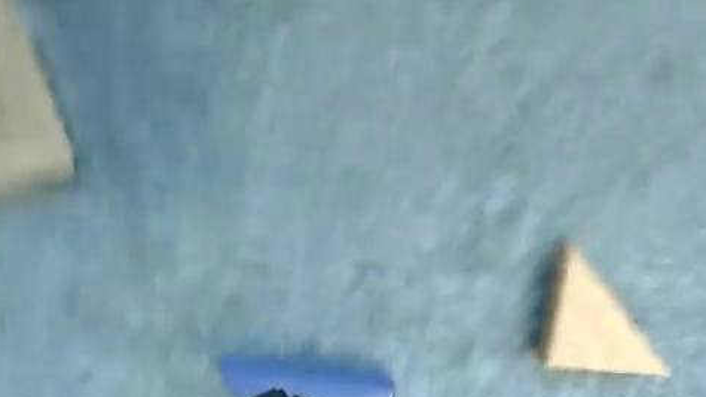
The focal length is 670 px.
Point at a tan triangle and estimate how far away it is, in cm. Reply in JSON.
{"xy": [592, 336], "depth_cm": 17.4}
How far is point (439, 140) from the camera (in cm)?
17.0
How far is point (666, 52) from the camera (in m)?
0.165
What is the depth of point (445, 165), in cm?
17.1
